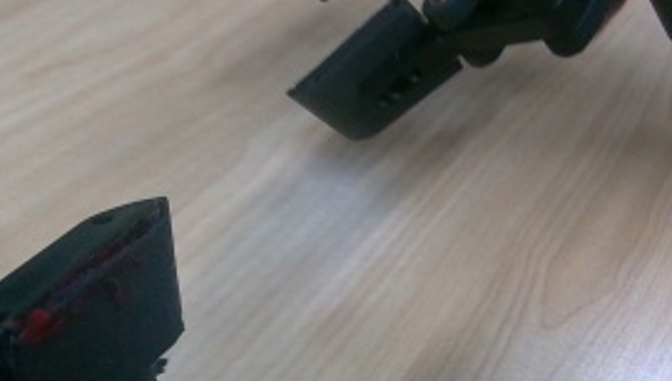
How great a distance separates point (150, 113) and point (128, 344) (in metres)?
0.166

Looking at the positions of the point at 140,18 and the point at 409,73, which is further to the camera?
the point at 140,18

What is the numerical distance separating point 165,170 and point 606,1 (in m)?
0.160

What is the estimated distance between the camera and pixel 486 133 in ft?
0.733

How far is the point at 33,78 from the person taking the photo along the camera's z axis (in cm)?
23.7

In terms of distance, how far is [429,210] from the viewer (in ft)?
0.660

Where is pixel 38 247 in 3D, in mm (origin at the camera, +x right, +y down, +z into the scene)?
(-100, 20, 190)

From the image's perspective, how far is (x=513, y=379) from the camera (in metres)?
0.164

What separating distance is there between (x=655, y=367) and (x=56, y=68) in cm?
26.0

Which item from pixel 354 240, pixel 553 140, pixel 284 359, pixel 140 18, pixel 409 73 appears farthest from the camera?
pixel 140 18

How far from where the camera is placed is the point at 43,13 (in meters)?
0.261

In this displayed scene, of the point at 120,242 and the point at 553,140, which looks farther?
the point at 553,140

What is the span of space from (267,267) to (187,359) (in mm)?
39

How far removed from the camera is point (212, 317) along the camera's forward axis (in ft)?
0.577

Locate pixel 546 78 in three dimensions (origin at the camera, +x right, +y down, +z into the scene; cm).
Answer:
(9.8, -5.2, 24.3)

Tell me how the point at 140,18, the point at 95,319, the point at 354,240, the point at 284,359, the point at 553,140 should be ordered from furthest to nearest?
the point at 140,18
the point at 553,140
the point at 354,240
the point at 284,359
the point at 95,319

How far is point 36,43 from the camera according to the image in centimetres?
24.9

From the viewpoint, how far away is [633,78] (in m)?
0.244

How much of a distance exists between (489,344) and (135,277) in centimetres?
12.8

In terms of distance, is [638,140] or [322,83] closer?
[322,83]

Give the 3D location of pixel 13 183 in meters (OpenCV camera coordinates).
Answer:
(-0.116, -0.003, 0.205)

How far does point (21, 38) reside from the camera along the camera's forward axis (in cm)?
25.1

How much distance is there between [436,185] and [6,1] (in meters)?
0.219
